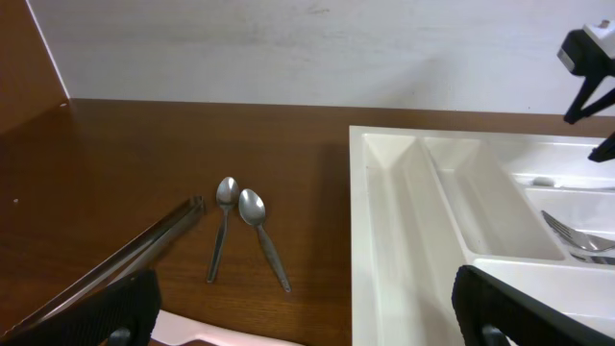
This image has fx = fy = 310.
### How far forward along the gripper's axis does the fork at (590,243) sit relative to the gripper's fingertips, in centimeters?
18.7 cm

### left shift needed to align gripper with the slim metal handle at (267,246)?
yes

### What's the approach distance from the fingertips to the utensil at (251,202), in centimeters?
22.7 cm

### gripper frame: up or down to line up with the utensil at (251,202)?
down

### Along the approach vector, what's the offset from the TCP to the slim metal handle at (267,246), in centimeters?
18.5 cm

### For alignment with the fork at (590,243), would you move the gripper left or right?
right

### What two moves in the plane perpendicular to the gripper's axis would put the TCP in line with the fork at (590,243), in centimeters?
right 29.4 cm / down 13.5 cm

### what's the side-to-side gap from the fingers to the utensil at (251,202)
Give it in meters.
left 0.064 m

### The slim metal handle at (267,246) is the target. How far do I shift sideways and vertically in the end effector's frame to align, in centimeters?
left 4.2 cm / down 13.7 cm

